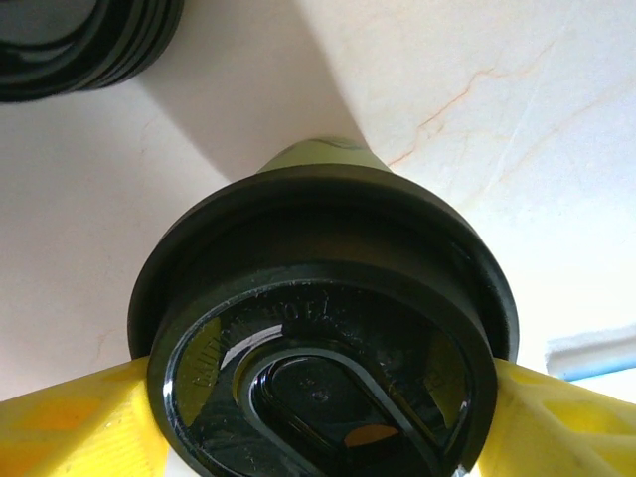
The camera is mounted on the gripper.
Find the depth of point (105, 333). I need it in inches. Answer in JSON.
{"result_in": 8.8}
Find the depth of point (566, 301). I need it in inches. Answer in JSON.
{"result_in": 8.2}
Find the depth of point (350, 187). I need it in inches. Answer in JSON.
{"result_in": 3.1}
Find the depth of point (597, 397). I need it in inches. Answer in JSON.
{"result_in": 2.8}
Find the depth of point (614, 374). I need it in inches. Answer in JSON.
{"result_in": 8.9}
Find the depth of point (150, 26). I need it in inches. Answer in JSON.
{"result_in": 4.9}
